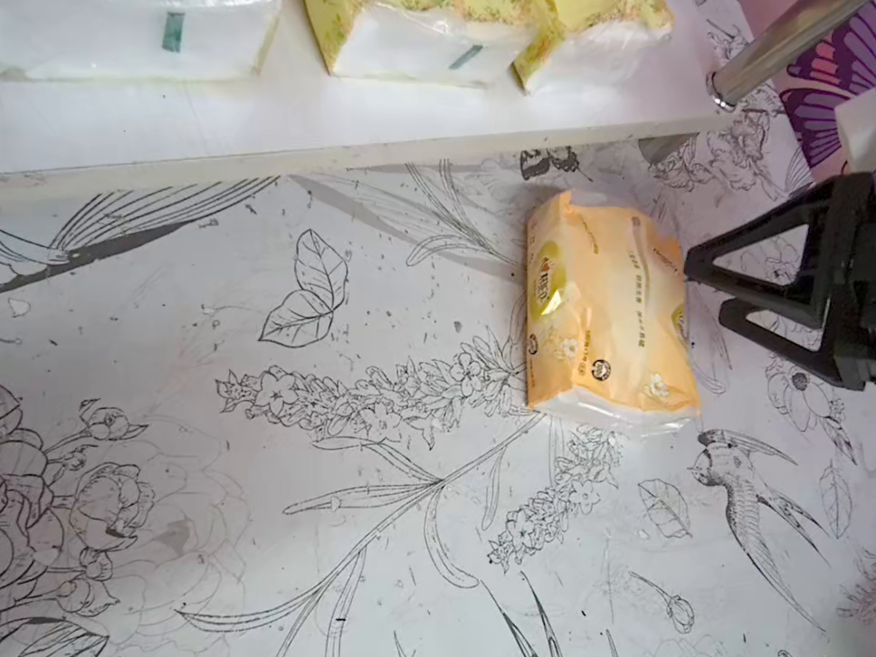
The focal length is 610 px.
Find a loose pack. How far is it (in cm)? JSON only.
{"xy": [607, 325], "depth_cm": 33.5}
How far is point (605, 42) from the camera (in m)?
0.308
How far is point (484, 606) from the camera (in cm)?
30.1
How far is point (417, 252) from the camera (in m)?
0.342
